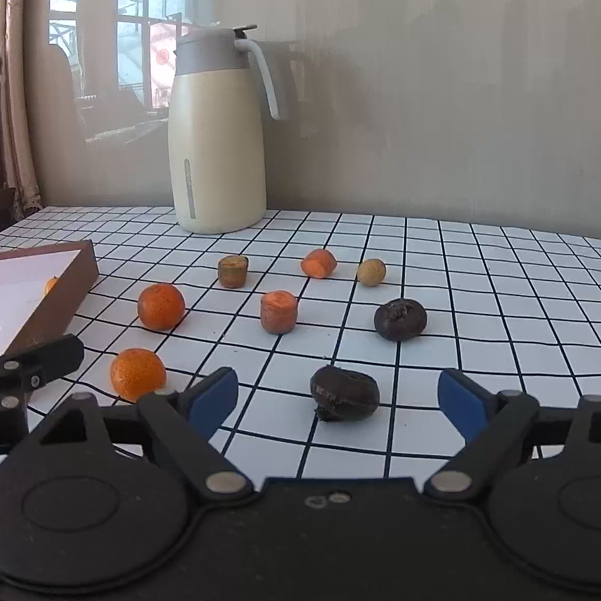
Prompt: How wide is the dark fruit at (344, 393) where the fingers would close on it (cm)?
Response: 4.0

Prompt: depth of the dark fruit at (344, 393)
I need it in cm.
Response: 21.3

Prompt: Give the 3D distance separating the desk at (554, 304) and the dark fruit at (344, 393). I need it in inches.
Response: 10.1

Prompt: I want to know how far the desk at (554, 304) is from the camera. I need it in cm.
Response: 34.5

